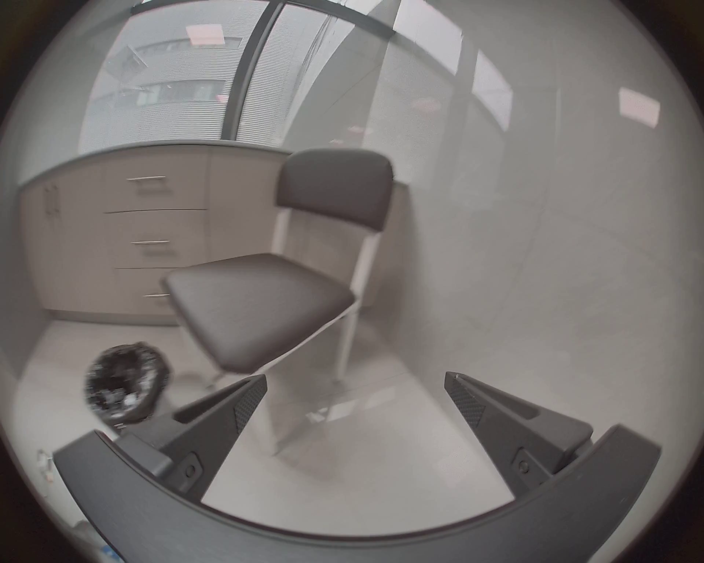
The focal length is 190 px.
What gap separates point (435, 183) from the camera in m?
0.67

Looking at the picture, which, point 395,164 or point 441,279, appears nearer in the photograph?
point 441,279

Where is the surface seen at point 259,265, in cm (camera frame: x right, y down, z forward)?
(-26.0, -4.5, 49.9)

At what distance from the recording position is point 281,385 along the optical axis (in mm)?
632

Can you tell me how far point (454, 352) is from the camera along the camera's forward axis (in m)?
0.62

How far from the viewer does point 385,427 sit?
564mm

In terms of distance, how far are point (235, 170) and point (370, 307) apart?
3.047 feet

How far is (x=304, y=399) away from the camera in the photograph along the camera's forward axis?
607 mm

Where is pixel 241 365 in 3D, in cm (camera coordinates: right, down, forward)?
(-14.4, 10.9, 21.2)

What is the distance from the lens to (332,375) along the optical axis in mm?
738

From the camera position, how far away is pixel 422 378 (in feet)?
2.48

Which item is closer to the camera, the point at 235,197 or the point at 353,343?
the point at 235,197

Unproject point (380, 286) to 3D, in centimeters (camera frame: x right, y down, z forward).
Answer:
(15.2, 2.7, 102.8)

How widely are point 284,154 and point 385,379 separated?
0.97 meters

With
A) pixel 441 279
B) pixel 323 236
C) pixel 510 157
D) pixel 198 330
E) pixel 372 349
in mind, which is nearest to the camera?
pixel 198 330

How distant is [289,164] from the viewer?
1.716 ft

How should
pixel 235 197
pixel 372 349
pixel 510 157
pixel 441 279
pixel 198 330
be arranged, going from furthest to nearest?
1. pixel 372 349
2. pixel 441 279
3. pixel 235 197
4. pixel 510 157
5. pixel 198 330

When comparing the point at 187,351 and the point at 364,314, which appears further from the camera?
the point at 364,314

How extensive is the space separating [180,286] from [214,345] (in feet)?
0.67

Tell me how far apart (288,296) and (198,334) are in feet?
0.60

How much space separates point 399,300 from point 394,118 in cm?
97.2

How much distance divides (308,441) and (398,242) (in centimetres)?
87.2

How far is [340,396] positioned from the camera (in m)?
0.65
